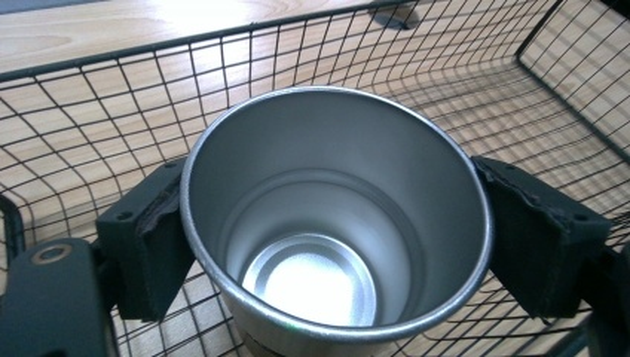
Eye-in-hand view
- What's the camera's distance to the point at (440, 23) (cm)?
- 29.9 centimeters
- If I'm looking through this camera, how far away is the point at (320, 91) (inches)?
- 4.0 inches
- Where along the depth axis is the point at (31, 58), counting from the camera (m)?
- 0.215 meters
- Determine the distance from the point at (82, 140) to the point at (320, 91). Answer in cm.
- 16.5 centimeters
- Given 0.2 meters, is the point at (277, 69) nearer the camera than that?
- nope
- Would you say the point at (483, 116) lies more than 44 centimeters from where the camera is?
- nope
